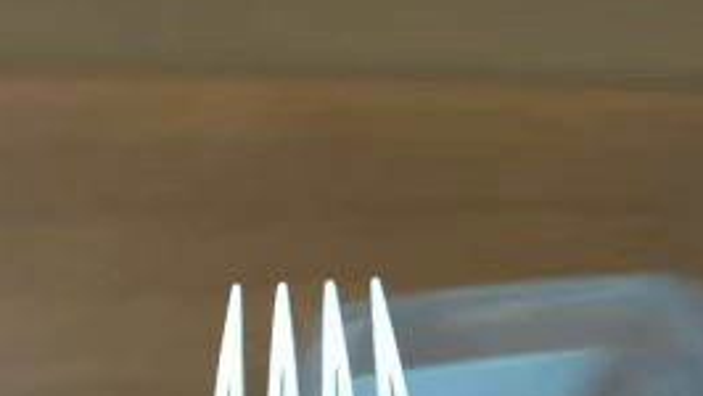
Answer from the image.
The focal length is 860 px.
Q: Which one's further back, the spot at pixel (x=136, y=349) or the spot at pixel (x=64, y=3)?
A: spot at pixel (x=64, y=3)
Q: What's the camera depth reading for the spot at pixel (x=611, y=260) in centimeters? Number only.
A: 39.9
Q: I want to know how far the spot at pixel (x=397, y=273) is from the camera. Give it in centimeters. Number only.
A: 38.0
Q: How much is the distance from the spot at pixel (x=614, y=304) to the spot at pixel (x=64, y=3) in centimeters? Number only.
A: 29.3
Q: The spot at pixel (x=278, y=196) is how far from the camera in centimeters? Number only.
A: 40.2
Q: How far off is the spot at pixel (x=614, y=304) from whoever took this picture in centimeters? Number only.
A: 38.1
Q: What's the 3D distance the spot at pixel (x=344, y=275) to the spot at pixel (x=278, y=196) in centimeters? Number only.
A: 5.3
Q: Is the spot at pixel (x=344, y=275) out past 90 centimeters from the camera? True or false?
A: False.
